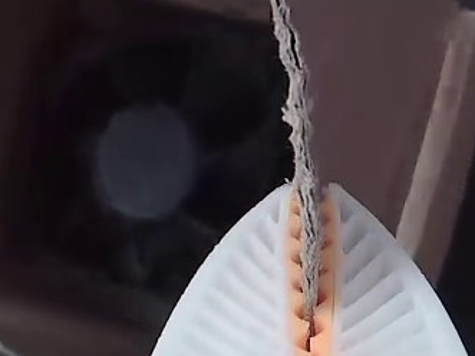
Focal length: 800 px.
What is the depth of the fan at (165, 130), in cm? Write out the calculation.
Real size ≈ 8.9 cm
Edge pixels: (159, 41), (177, 293)
Size in the image = √((177 − 159)² + (293 − 41)²) = 253 px
Distance from the camera = focal length × real size ÷ size in the image = 800 × 8.9 ÷ 253 = 28.1 cm
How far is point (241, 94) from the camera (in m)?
0.266
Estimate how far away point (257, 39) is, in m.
0.268
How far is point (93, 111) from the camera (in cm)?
27.9
